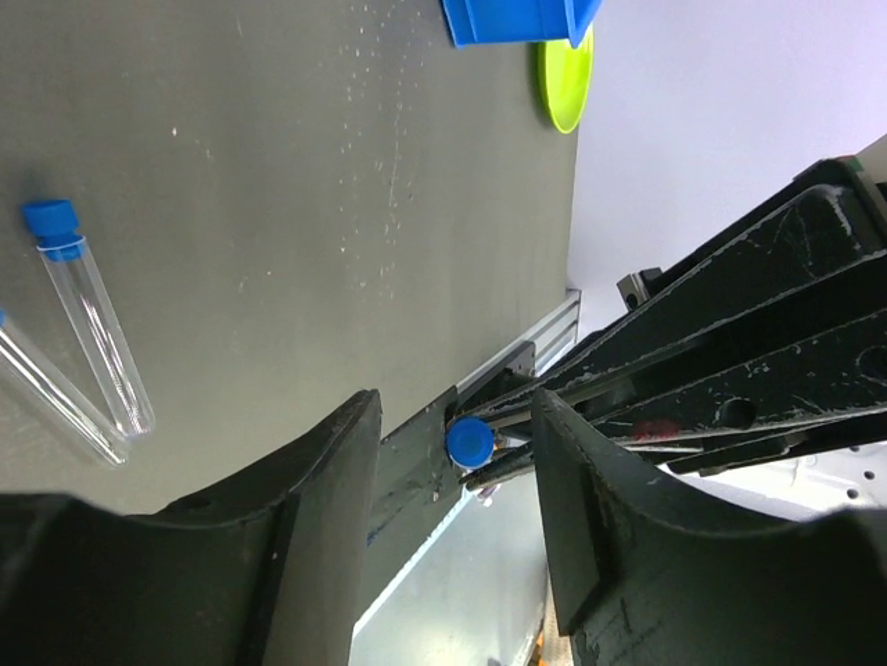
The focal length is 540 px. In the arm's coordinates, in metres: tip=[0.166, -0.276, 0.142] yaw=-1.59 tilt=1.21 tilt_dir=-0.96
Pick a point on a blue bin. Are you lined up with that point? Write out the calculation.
Blue bin: at (478, 21)
Spot straight below the gripper: (151, 345)
Offset right in the image ≈ 0.229 m
Offset up in the image ≈ 0.155 m
Image right, in the arm's axes = (cos(yaw), sin(yaw)) = (cos(-1.59), sin(-1.59)) = (-0.019, -1.000)
Image up, in the arm's axes = (-sin(yaw), cos(yaw)) = (1.000, -0.019)
Move = offset right × image right + offset up × image up = 0.229 × (-0.019, -1.000) + 0.155 × (1.000, -0.019) = (0.151, -0.232) m
Target = tip + move = (0.166, -0.276) + (0.151, -0.232) = (0.317, -0.508) m
Length of the move = √(0.151² + (-0.232)²) = 0.277 m
Lined up (within 0.02 m)? 0.277 ≥ 0.02, so no
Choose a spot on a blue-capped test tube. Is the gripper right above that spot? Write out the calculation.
Blue-capped test tube: at (69, 262)
Spot straight below the gripper: (151, 345)
Offset right in the image ≈ -0.025 m
Offset up in the image ≈ 0.036 m
Image right, in the arm's axes = (cos(yaw), sin(yaw)) = (cos(-1.59), sin(-1.59)) = (-0.019, -1.000)
Image up, in the arm's axes = (-sin(yaw), cos(yaw)) = (1.000, -0.019)
Move = offset right × image right + offset up × image up = -0.025 × (-0.019, -1.000) + 0.036 × (1.000, -0.019) = (0.036, 0.024) m
Target = tip + move = (0.166, -0.276) + (0.036, 0.024) = (0.202, -0.252) m
Length of the move = √(0.036² + 0.024²) = 0.043 m
Lined up (within 0.02 m)? 0.043 ≥ 0.02, so no
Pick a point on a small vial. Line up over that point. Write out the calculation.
Small vial: at (25, 368)
Spot straight below the gripper: (151, 345)
Offset right in the image ≈ -0.042 m
Offset up in the image ≈ 0.005 m (measured parallel to the ground, though from here the point appears below the landing spot)
Image right, in the arm's axes = (cos(yaw), sin(yaw)) = (cos(-1.59), sin(-1.59)) = (-0.019, -1.000)
Image up, in the arm's axes = (-sin(yaw), cos(yaw)) = (1.000, -0.019)
Move = offset right × image right + offset up × image up = -0.042 × (-0.019, -1.000) + 0.005 × (1.000, -0.019) = (0.006, 0.042) m
Target = tip + move = (0.166, -0.276) + (0.006, 0.042) = (0.172, -0.234) m
Length of the move = √(0.006² + 0.042²) = 0.042 m
Lined up before the move (within 0.02 m)? 0.042 ≥ 0.02, so no
